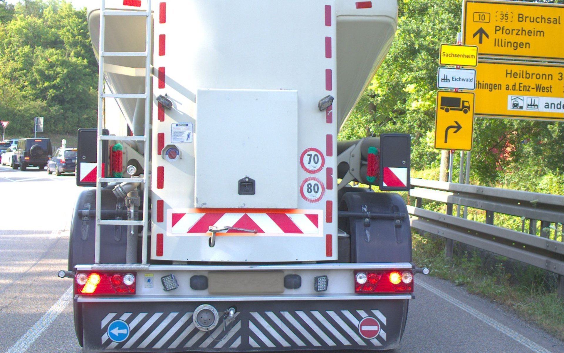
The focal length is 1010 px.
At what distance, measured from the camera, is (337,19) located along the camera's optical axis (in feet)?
24.5

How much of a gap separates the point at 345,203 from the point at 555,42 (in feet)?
32.7

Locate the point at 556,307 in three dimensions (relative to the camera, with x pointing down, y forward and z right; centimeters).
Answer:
(128, 966, 266)

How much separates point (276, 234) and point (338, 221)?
1.53 ft

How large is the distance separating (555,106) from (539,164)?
1048 centimetres

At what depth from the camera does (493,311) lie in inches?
402

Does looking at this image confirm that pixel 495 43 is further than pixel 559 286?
Yes

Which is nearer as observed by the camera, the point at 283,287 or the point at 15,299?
the point at 283,287

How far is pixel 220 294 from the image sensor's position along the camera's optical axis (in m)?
7.16

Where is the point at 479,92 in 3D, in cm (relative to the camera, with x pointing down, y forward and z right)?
(-122, 1535, 304)

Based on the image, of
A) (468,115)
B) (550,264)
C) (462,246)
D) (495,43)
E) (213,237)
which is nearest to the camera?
(213,237)

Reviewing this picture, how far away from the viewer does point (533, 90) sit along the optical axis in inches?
695

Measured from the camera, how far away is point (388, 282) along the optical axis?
722 centimetres

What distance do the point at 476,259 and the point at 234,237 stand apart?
23.0 feet

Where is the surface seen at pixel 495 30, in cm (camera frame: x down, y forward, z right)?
(-247, 1758, 376)

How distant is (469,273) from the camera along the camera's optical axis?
12.0 meters

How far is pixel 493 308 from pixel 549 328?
1.48 meters

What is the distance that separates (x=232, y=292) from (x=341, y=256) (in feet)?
2.70

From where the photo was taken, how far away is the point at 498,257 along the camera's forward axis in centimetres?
1238

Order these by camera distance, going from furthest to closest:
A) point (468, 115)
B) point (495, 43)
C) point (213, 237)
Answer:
point (495, 43) → point (468, 115) → point (213, 237)

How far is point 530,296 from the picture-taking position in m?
10.8

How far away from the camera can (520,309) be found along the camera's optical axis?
32.5 ft

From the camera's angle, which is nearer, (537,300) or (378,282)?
(378,282)
